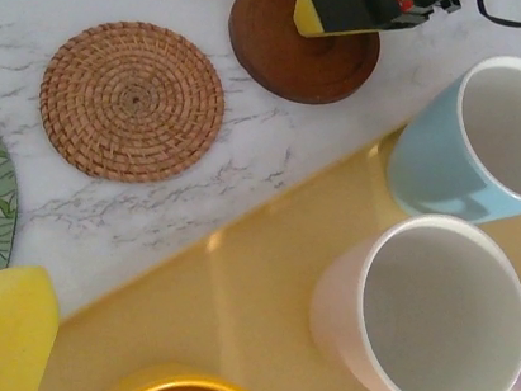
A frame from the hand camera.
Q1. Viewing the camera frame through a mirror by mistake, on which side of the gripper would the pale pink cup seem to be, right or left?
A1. left

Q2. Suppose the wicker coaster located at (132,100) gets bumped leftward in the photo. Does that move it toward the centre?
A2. no

